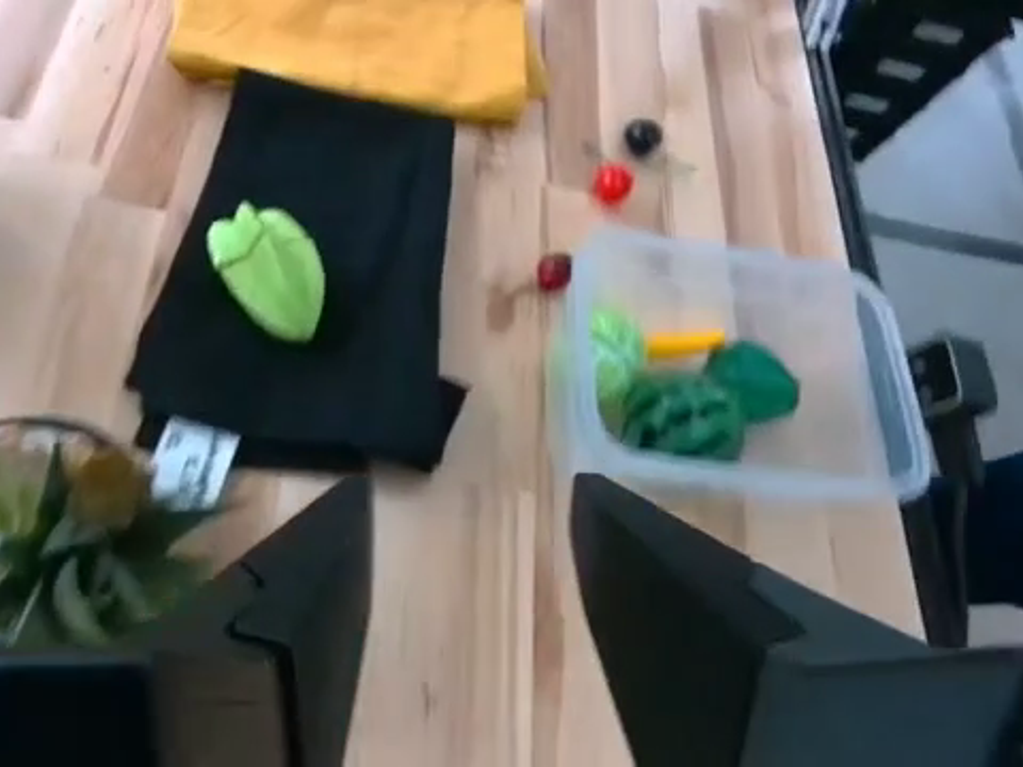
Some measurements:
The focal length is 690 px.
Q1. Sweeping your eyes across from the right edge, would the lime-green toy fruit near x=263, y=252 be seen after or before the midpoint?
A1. after

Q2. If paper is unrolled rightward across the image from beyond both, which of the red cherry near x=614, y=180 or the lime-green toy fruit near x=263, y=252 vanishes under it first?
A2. the lime-green toy fruit

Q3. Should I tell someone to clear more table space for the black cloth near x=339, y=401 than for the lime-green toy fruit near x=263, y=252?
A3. yes

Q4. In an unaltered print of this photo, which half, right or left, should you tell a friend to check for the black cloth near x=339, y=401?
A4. left

